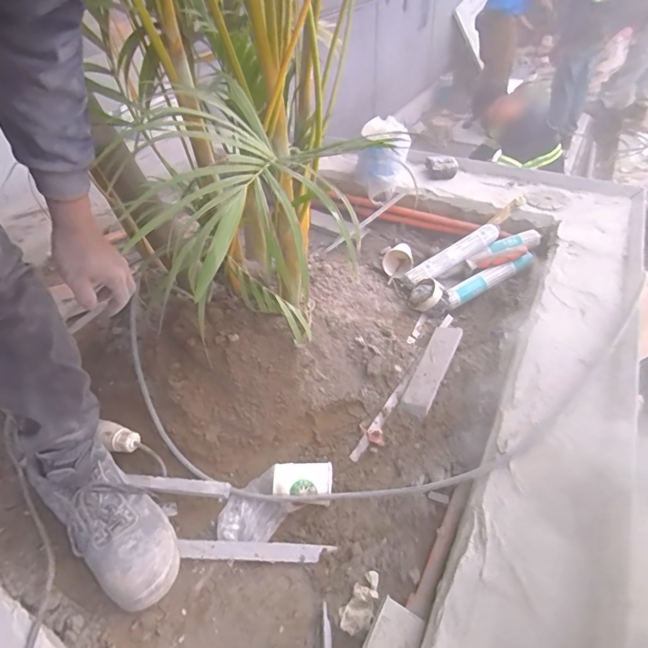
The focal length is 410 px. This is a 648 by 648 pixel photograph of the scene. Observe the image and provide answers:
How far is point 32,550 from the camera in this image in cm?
61.6

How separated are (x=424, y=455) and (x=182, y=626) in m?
0.446

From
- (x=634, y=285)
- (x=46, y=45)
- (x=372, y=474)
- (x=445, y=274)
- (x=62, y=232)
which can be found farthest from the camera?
(x=445, y=274)

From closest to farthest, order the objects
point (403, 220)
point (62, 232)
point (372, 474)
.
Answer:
point (62, 232)
point (372, 474)
point (403, 220)

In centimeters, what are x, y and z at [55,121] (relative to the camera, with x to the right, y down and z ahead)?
(-26.5, -20.0, 40.6)

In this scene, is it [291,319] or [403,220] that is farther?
[403,220]

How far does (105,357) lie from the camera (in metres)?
0.845

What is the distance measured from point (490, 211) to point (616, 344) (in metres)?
0.565

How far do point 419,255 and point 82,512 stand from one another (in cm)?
99.9

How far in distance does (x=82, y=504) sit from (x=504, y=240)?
1063 mm

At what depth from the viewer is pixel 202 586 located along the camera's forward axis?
60.3 cm

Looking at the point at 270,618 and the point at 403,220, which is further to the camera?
the point at 403,220

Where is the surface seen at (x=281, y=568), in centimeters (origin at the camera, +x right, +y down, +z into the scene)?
(-6.5, 37.0, 62.2)

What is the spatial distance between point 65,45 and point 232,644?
702 mm

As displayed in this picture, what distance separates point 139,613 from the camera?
564 mm

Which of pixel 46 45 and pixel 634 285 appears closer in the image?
pixel 46 45

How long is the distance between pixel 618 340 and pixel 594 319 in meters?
0.129

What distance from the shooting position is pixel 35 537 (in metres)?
0.630

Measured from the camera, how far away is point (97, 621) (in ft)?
1.799

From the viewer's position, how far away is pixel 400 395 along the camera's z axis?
0.847 metres

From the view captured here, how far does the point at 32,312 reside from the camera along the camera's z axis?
17.63 inches

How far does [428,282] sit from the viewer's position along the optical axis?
1.020 m

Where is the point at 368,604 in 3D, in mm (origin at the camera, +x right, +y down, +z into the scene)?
(63, 396, 580)
